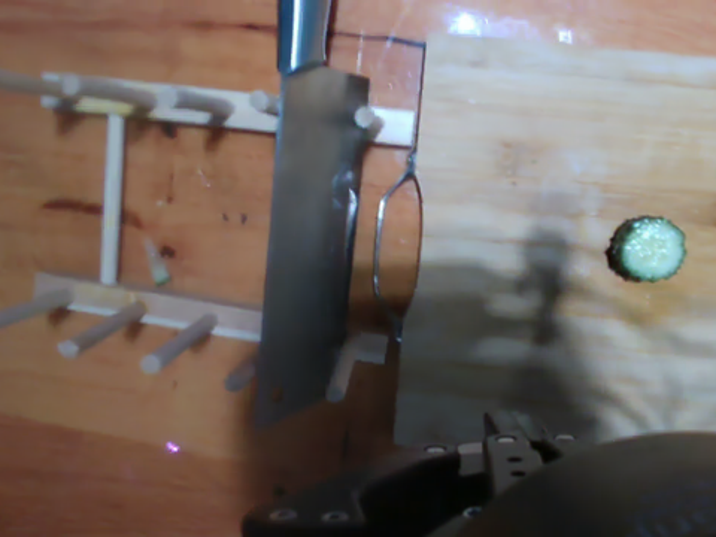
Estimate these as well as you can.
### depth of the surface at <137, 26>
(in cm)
40.2 centimetres

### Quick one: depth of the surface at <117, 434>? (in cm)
44.2 centimetres

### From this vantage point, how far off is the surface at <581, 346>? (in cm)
39.2 centimetres

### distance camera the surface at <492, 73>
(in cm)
37.3 centimetres

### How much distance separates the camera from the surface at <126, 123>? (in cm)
41.1 centimetres

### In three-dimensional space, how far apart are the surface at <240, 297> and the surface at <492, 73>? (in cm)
20.0 centimetres

